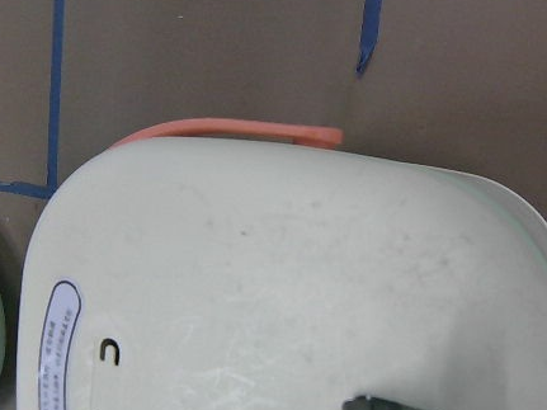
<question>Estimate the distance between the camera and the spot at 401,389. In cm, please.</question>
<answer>around 14.7 centimeters</answer>
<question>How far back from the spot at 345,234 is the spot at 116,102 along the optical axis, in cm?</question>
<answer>around 27.8 centimeters</answer>
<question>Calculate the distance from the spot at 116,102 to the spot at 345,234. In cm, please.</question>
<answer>around 31.7 centimeters</answer>
